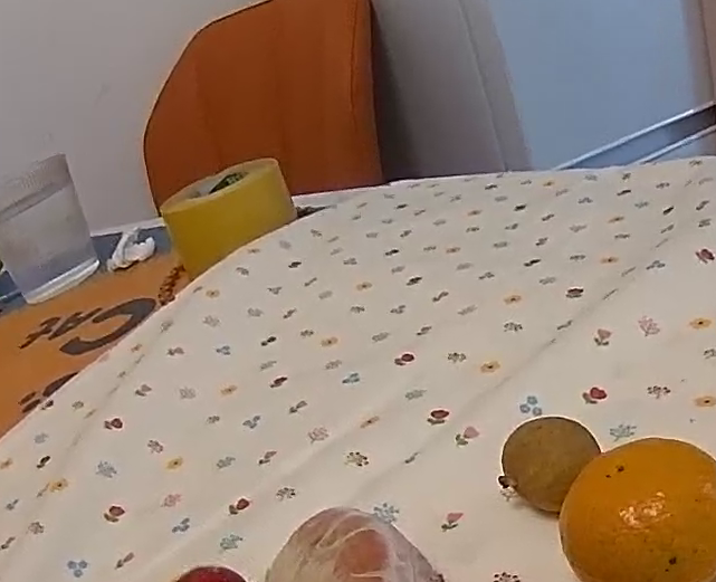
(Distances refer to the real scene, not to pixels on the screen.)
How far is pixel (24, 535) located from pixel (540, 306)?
21.8 centimeters.

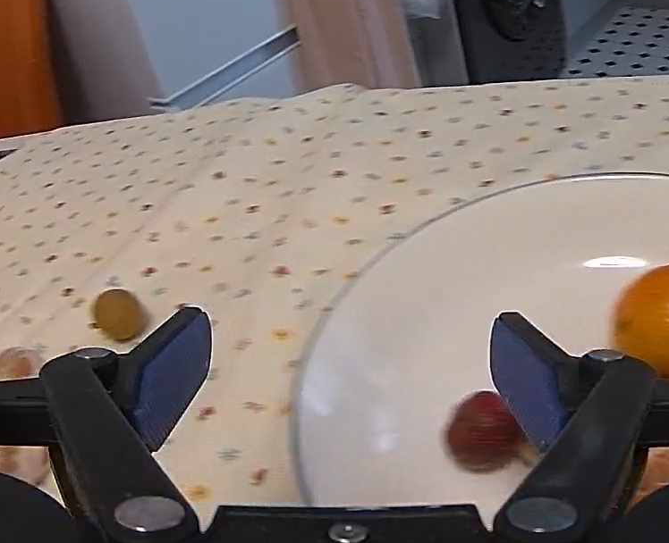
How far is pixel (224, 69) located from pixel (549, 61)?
124.8 centimeters.

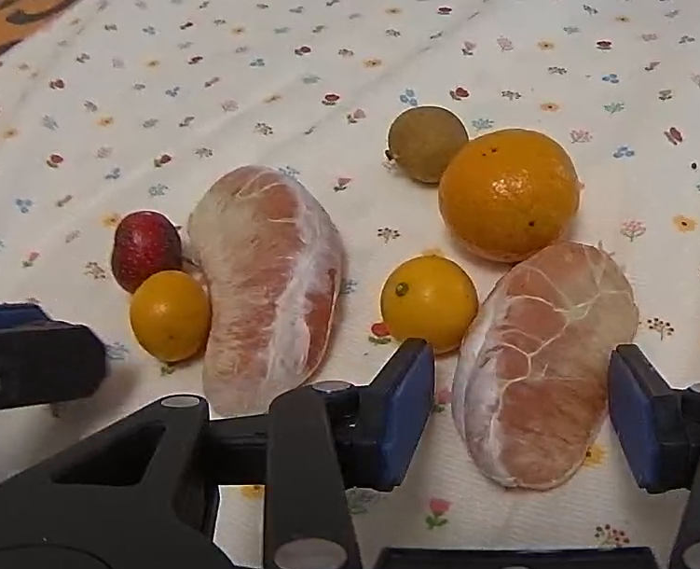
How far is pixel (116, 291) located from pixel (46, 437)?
5.6 centimeters.

